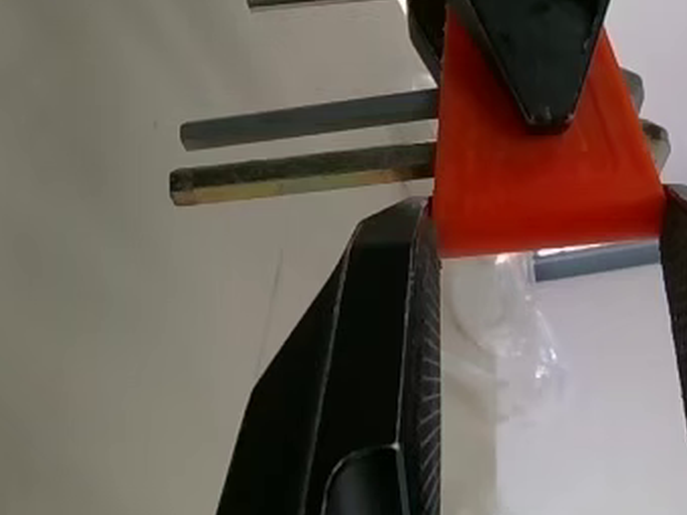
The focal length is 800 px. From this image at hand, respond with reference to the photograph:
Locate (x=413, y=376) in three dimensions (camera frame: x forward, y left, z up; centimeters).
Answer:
(6.8, -0.6, -1.0)

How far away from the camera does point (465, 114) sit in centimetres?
9.9

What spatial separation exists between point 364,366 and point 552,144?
43mm

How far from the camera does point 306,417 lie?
0.07m

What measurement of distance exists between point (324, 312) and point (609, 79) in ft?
0.17

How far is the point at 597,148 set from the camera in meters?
0.09

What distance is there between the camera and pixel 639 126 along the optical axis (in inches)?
3.74

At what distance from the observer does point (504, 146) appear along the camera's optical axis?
0.315 feet

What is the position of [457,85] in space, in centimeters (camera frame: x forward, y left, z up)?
(10.1, -1.5, 2.2)

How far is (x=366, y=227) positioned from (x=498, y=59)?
0.096 feet

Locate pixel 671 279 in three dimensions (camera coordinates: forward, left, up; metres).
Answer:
(0.087, -0.037, -0.003)

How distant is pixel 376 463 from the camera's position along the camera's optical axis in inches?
2.44

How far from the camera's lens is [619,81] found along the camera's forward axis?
9.7 cm

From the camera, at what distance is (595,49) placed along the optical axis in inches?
3.79

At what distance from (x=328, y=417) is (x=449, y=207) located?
0.04 meters

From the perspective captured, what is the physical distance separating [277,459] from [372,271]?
0.02 metres

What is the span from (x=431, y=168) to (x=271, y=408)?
45 mm

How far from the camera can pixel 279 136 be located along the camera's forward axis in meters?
0.11
